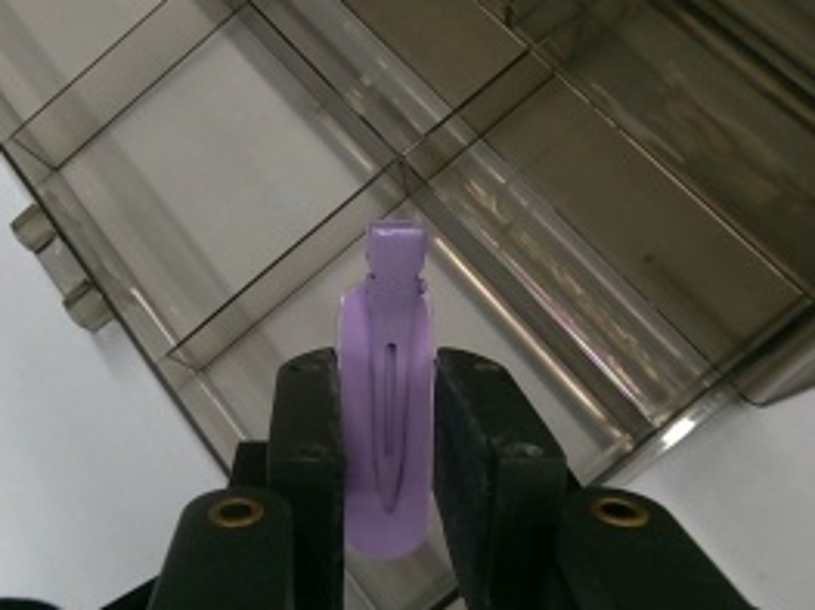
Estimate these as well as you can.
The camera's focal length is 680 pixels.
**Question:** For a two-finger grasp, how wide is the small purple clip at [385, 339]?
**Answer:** 0.012 metres

